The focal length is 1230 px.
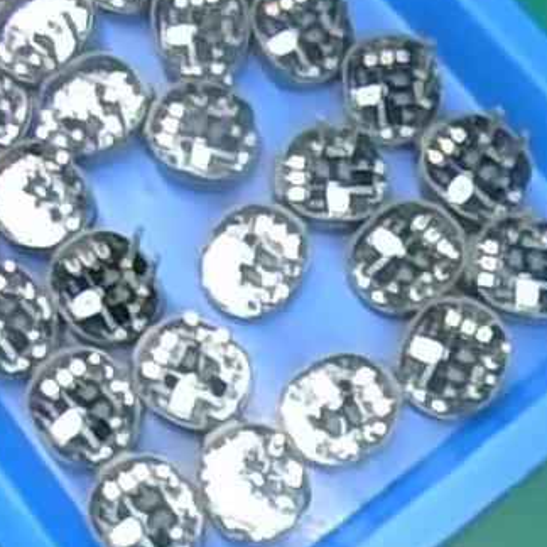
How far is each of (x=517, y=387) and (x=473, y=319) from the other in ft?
0.064

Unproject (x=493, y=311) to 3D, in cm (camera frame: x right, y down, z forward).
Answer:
(5.3, 0.9, 30.0)

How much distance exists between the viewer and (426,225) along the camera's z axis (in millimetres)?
305

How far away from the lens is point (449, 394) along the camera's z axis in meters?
0.297

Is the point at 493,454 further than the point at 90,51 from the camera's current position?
No

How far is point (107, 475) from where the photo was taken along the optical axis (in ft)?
0.961

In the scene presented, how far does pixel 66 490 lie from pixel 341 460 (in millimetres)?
66

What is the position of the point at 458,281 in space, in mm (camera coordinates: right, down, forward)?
(45, 2, 302)

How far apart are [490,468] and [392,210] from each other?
67 mm

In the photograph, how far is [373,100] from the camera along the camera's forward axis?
314 millimetres

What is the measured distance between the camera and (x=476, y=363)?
29.7 centimetres

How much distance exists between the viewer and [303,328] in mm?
300

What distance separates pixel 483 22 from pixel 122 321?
11.5 cm

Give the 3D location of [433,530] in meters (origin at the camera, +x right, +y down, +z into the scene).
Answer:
(0.036, 0.058, 0.280)

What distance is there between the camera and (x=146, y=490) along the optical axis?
0.953 feet

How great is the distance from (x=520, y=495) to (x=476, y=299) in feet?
0.189

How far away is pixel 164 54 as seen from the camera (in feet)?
1.047

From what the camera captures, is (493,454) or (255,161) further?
(255,161)

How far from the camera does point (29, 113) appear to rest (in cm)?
31.3

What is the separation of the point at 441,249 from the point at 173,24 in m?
0.090
